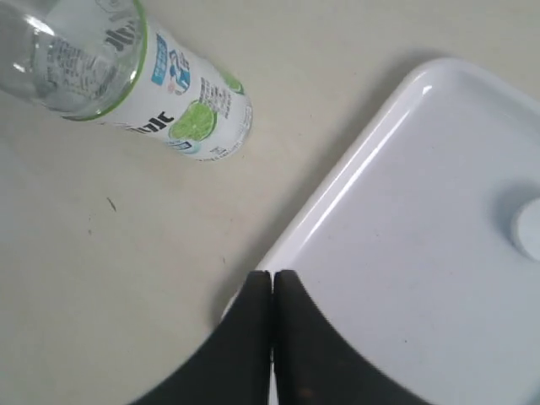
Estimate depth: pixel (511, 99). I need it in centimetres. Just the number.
26.3
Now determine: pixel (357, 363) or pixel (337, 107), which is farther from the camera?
pixel (337, 107)
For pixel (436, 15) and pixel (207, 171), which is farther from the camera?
pixel (207, 171)
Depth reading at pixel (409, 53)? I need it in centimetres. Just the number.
29.4
